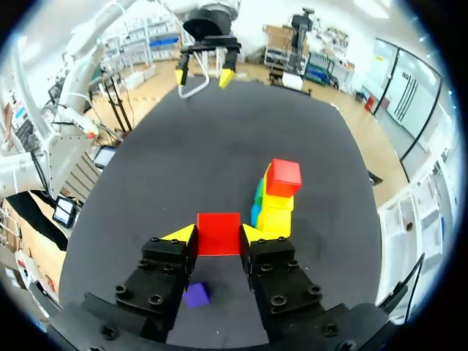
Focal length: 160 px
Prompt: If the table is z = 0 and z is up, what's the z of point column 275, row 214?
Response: Its height is 8.8 centimeters.

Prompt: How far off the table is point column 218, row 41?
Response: Its height is 19.5 centimeters.

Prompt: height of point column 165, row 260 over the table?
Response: It's 15.3 centimeters up.

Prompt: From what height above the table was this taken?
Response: It's 23.3 centimeters up.

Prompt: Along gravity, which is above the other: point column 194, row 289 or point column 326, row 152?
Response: Point column 194, row 289 is higher.

